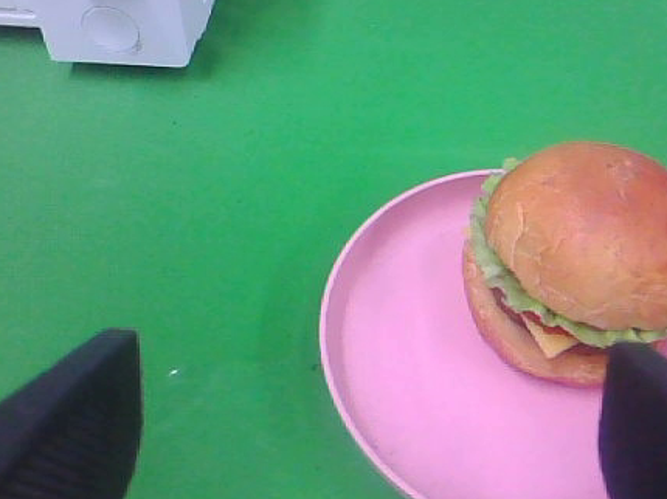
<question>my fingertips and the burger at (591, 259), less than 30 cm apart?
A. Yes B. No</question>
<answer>A</answer>
